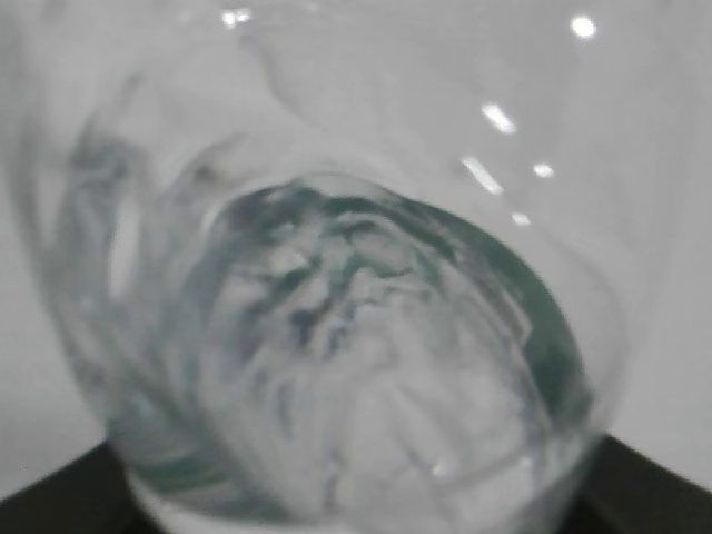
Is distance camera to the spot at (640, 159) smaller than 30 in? yes
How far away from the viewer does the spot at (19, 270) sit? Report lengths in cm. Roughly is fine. 21 cm
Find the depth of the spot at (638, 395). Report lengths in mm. 327 mm
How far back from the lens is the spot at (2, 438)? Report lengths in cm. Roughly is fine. 17 cm
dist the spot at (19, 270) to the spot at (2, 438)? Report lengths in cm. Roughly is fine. 7 cm
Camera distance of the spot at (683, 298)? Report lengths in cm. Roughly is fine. 33 cm
